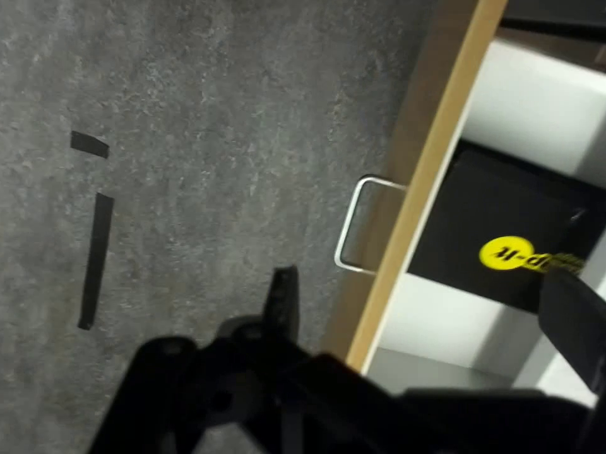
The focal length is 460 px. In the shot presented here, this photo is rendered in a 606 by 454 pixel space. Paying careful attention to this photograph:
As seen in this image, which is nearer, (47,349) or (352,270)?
(352,270)

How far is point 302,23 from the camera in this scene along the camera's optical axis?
3.580ft

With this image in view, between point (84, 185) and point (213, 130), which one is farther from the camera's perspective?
point (84, 185)

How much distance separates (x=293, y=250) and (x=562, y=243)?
96.1cm

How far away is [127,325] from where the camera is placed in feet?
5.062

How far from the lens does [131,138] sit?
1257 millimetres

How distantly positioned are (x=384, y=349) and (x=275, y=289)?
1.509ft

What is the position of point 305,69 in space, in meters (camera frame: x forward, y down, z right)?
(1.135, -0.387, 0.006)

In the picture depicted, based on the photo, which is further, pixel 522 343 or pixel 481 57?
pixel 522 343

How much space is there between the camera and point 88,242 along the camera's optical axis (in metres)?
1.415

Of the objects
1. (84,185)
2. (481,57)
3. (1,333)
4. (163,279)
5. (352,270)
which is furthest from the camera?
(1,333)

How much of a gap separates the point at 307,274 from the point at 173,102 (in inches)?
23.81

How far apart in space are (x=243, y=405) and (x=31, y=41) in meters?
1.329

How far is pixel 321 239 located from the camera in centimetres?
133.5

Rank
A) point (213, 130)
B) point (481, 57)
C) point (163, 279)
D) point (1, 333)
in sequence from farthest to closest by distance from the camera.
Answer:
point (1, 333), point (163, 279), point (213, 130), point (481, 57)

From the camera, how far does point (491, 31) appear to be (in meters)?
0.317

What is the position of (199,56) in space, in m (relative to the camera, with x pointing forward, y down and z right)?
(1.148, -0.417, -0.250)

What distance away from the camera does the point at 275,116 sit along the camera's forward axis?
1.193 m

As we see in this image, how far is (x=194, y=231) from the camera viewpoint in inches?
53.76

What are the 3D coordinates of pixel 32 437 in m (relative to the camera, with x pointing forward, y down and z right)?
(1.803, 0.793, -1.014)

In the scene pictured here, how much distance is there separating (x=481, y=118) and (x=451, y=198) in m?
0.089

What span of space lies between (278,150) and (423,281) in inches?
30.82

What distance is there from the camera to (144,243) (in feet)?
4.591
